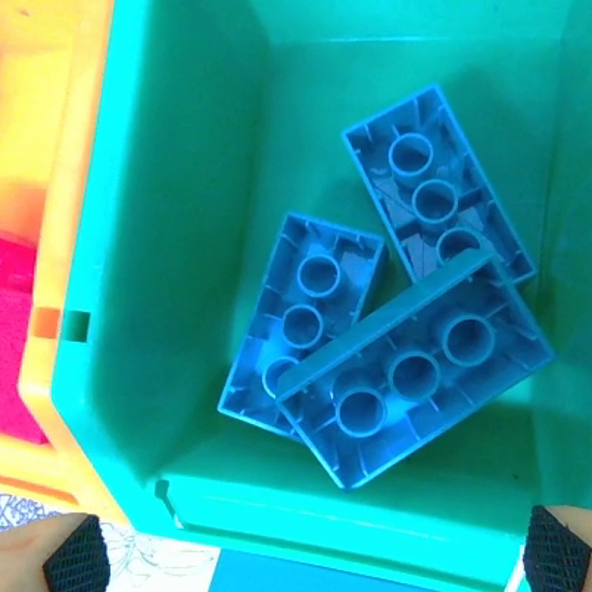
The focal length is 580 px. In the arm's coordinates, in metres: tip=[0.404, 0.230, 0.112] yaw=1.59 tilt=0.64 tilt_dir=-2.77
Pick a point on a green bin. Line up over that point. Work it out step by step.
Green bin: pixel (240, 68)
Going straight down, the gripper lands at: (368, 490)
Gap right in the picture: about -0.038 m
Gap up in the picture: about 0.129 m
Picture right, in the arm's axes = (cos(yaw), sin(yaw)) = (cos(1.59), sin(1.59)) = (-0.019, 1.000)
Picture up, in the arm's axes = (-sin(yaw), cos(yaw)) = (-1.000, -0.019)
Move = gap right * picture right + gap up * picture up = -0.038 * (-0.019, 1.000) + 0.129 * (-1.000, -0.019) = (-0.128, -0.040) m
New position = tip + move = (0.404, 0.230) + (-0.128, -0.040) = (0.276, 0.190) m
Distance to move = sqrt((-0.128)^2 + (-0.040)^2) = 0.134 m
Lined up before moving (within 0.02 m)? 0.134 >= 0.02, so no
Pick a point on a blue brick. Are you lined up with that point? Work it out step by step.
Blue brick: pixel (433, 196)
Going straight down, the gripper lands at: (368, 490)
Gap right in the picture: about 0.020 m
Gap up in the picture: about 0.081 m
Picture right, in the arm's axes = (cos(yaw), sin(yaw)) = (cos(1.59), sin(1.59)) = (-0.019, 1.000)
Picture up, in the arm's axes = (-sin(yaw), cos(yaw)) = (-1.000, -0.019)
Move = gap right * picture right + gap up * picture up = 0.020 * (-0.019, 1.000) + 0.081 * (-1.000, -0.019) = (-0.081, 0.018) m
New position = tip + move = (0.404, 0.230) + (-0.081, 0.018) = (0.323, 0.248) m
Distance to move = sqrt((-0.081)^2 + 0.018^2) = 0.083 m
Lined up (within 0.02 m)? 0.083 >= 0.02, so no
